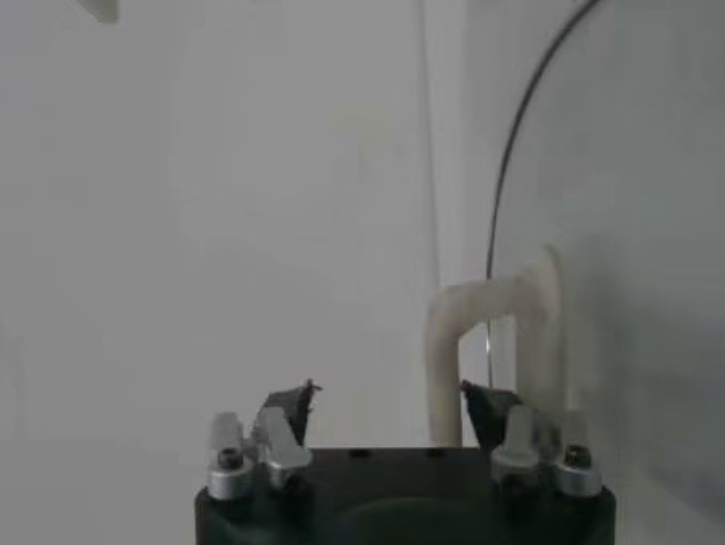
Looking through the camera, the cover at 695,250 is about 150mm away.
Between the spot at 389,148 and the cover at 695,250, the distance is 363mm.
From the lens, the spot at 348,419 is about 480mm away.
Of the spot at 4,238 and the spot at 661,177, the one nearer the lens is the spot at 661,177.
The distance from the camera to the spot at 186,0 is 459mm.
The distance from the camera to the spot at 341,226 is 482mm.
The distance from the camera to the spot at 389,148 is 489mm.
